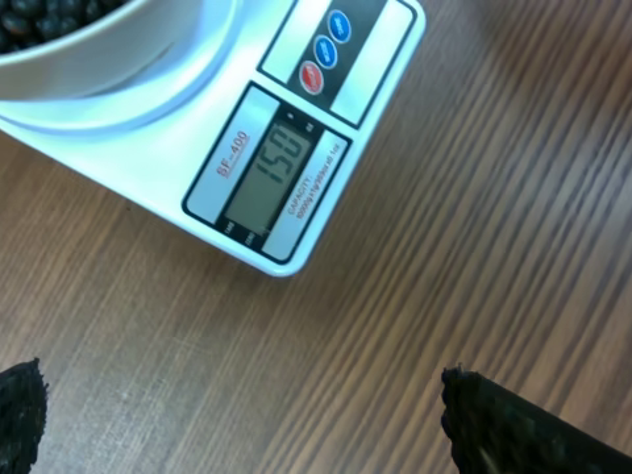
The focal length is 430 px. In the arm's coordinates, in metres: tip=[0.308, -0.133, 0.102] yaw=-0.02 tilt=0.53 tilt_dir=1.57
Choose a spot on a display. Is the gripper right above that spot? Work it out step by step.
Display: at (283, 150)
Spot straight below the gripper: (254, 324)
Gap right in the picture ≈ 0.013 m
Gap up in the picture ≈ 0.082 m
Picture right, in the arm's axes = (cos(yaw), sin(yaw)) = (cos(-0.02), sin(-0.02)) = (1.000, -0.020)
Picture up, in the arm's axes = (-sin(yaw), cos(yaw)) = (0.020, 1.000)
Move = gap right × picture right + gap up × picture up = 0.013 × (1.000, -0.020) + 0.082 × (0.020, 1.000) = (0.015, 0.082) m
Target = tip + move = (0.308, -0.133) + (0.015, 0.082) = (0.323, -0.051) m
Distance to move = √(0.015² + 0.082²) = 0.083 m
Lined up (within 0.02 m)? 0.083 ≥ 0.02, so no
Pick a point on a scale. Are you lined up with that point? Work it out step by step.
Scale: at (224, 140)
Spot straight below the gripper: (254, 324)
Gap right in the picture ≈ -0.015 m
Gap up in the picture ≈ 0.086 m
Picture right, in the arm's axes = (cos(yaw), sin(yaw)) = (cos(-0.02), sin(-0.02)) = (1.000, -0.020)
Picture up, in the arm's axes = (-sin(yaw), cos(yaw)) = (0.020, 1.000)
Move = gap right × picture right + gap up × picture up = -0.015 × (1.000, -0.020) + 0.086 × (0.020, 1.000) = (-0.013, 0.086) m
Target = tip + move = (0.308, -0.133) + (-0.013, 0.086) = (0.295, -0.047) m
Distance to move = √((-0.013)² + 0.086²) = 0.087 m
Lined up (within 0.02 m)? 0.087 ≥ 0.02, so no
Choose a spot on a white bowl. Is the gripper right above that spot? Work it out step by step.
White bowl: at (78, 65)
Spot straight below the gripper: (254, 324)
Gap right in the picture ≈ -0.052 m
Gap up in the picture ≈ 0.087 m
Picture right, in the arm's axes = (cos(yaw), sin(yaw)) = (cos(-0.02), sin(-0.02)) = (1.000, -0.020)
Picture up, in the arm's axes = (-sin(yaw), cos(yaw)) = (0.020, 1.000)
Move = gap right × picture right + gap up × picture up = -0.052 × (1.000, -0.020) + 0.087 × (0.020, 1.000) = (-0.050, 0.088) m
Target = tip + move = (0.308, -0.133) + (-0.050, 0.088) = (0.258, -0.045) m
Distance to move = √((-0.050)² + 0.088²) = 0.101 m
Lined up (within 0.02 m)? 0.101 ≥ 0.02, so no
